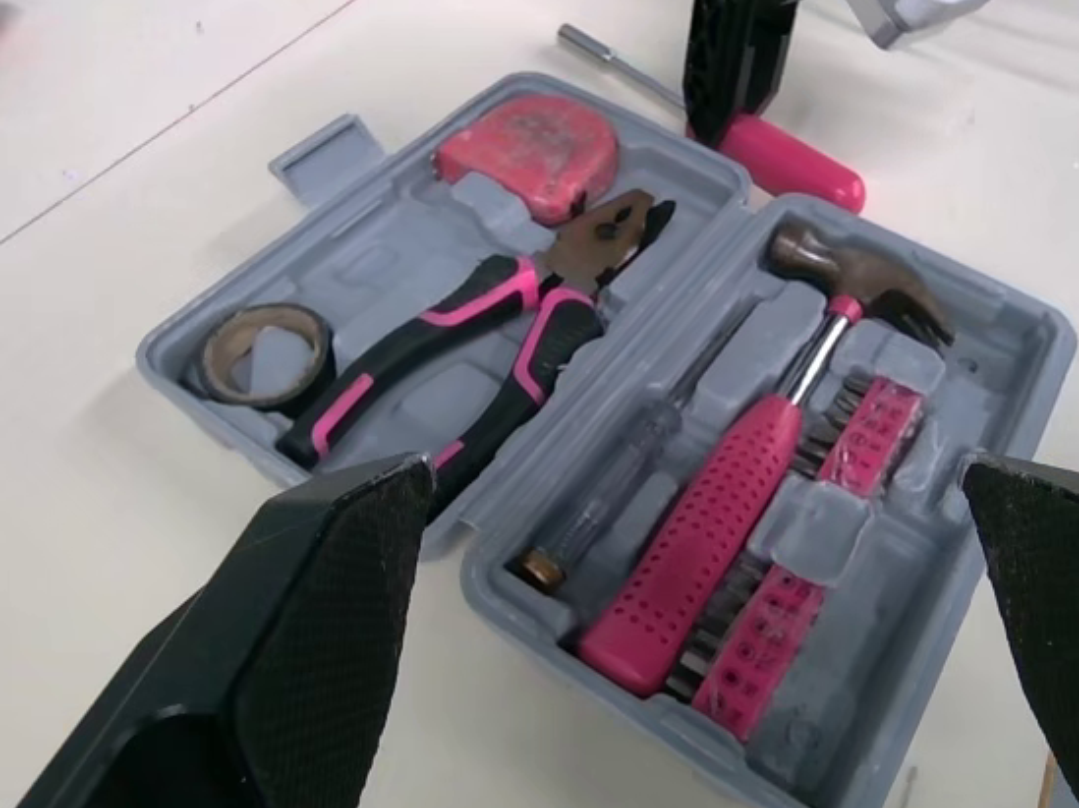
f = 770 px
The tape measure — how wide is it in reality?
6.1 cm
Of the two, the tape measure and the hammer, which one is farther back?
the tape measure
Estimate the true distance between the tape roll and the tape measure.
12.1 cm
